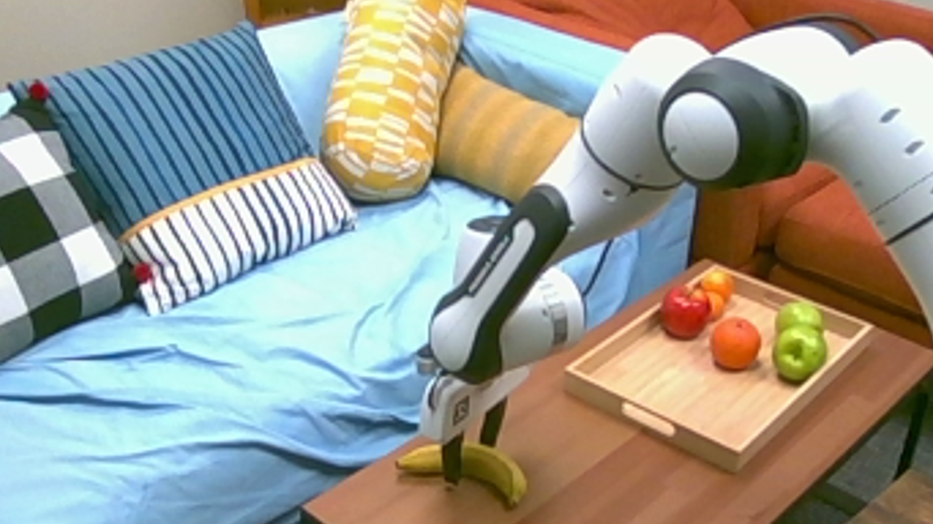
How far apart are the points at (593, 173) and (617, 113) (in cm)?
6.2
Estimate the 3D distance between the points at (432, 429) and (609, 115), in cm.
45.5
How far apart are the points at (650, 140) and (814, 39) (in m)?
0.158
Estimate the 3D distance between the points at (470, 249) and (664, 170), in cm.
29.7
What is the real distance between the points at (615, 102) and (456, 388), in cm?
41.7
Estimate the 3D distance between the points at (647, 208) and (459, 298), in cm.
22.0
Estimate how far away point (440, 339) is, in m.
1.129
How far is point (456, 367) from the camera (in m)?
1.125
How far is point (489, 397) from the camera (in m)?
1.325
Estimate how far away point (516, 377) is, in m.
1.372
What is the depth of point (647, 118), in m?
0.934
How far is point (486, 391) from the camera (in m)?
1.313
